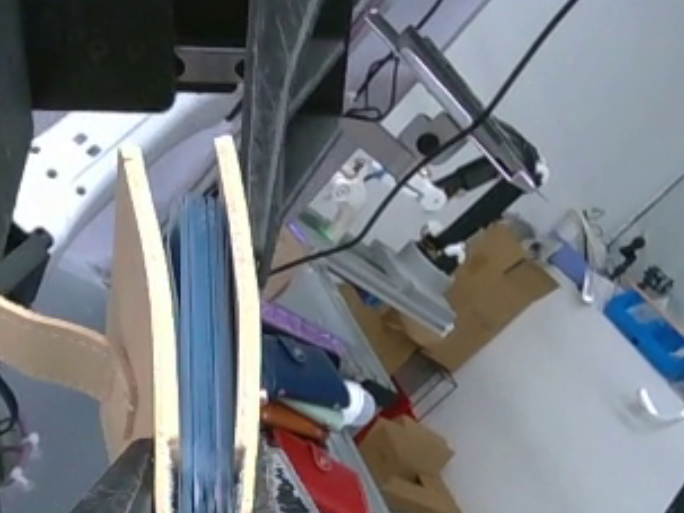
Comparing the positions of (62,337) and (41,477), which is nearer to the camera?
(62,337)

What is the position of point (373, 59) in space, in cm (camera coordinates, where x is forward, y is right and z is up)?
(87.3, 2.8, 18.9)

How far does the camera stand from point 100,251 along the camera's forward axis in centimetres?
83.4

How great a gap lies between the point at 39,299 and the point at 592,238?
2.698m

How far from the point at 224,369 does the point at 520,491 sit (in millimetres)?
2920

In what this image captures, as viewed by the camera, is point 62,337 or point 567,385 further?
point 567,385

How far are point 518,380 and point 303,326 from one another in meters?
2.196

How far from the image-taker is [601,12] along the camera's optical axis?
8.979 feet

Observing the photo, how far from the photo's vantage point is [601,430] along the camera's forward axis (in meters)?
2.818

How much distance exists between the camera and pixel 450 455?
3.095 metres

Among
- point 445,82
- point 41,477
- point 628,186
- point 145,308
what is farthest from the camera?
point 628,186

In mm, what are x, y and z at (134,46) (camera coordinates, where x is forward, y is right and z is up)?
(229, -55, 55)

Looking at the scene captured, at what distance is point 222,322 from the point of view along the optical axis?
0.130 metres

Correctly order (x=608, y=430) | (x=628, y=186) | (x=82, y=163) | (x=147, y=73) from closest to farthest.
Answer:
(x=147, y=73) < (x=82, y=163) < (x=608, y=430) < (x=628, y=186)

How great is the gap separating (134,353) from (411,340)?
2803mm

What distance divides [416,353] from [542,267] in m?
0.522

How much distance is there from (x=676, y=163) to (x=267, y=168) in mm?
3278

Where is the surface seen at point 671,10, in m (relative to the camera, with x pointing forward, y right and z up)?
(2.820, 0.991, 0.741)

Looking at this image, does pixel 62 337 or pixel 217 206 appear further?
pixel 62 337

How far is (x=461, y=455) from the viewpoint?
10.076 feet

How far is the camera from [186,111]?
532 millimetres

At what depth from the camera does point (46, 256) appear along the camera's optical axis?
0.456 meters

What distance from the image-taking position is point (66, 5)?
221mm
